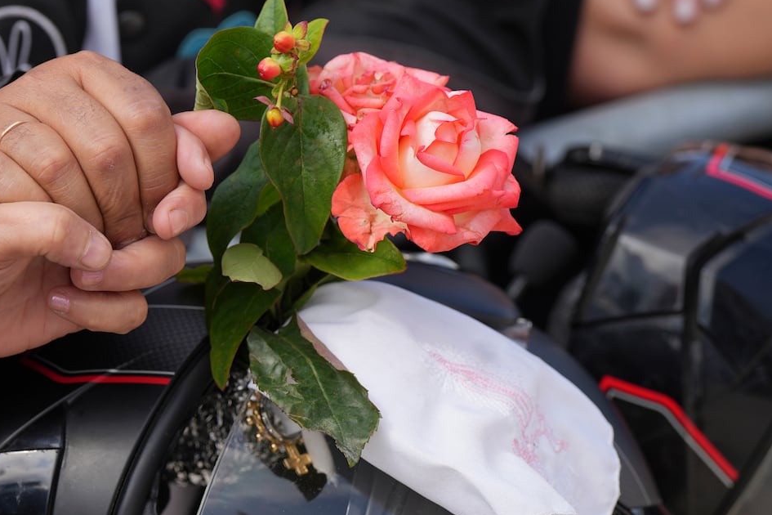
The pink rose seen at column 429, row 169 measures 0.07 metres across.
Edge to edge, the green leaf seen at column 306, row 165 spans 0.03 metres.
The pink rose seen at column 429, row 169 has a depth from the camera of 0.56 metres.
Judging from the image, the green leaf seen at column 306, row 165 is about 0.06 metres long.
